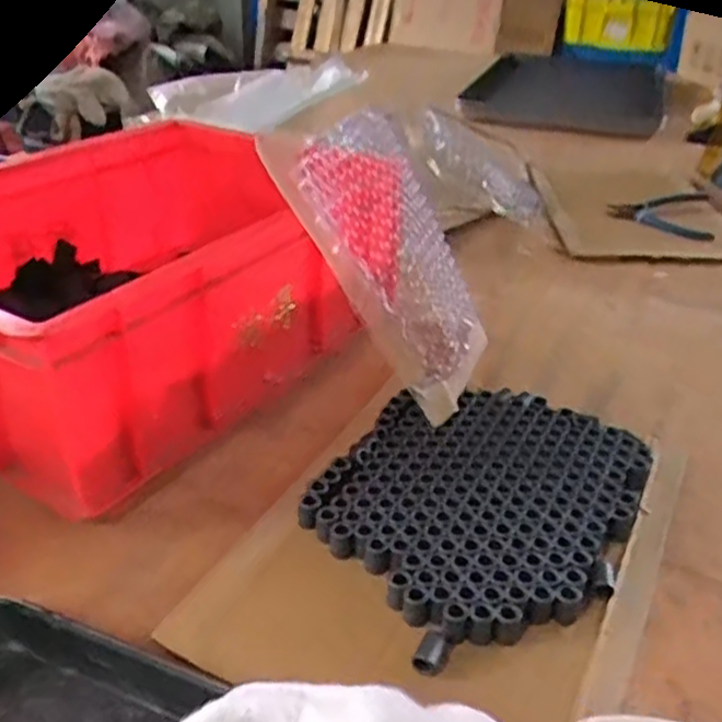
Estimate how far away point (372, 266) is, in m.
0.627
